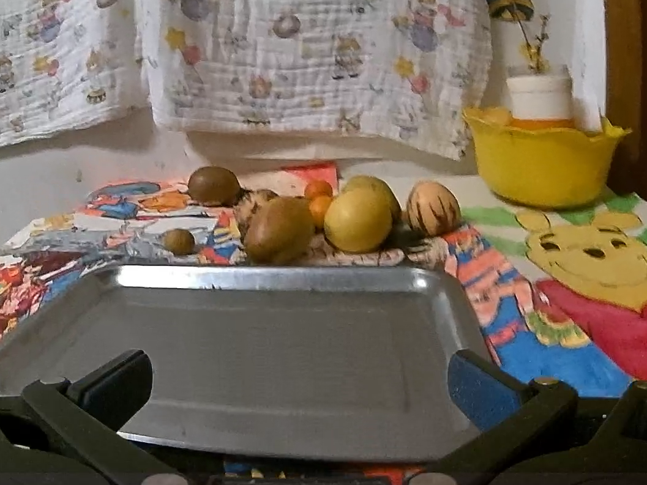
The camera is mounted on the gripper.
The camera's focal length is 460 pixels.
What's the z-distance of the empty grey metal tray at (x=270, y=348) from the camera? about 28.2cm
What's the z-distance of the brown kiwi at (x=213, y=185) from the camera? about 56.1cm
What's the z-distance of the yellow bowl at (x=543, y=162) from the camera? about 44.0cm
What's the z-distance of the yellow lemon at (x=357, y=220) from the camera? about 39.6cm
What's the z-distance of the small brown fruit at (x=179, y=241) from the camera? about 43.0cm
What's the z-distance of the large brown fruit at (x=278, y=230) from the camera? about 38.9cm
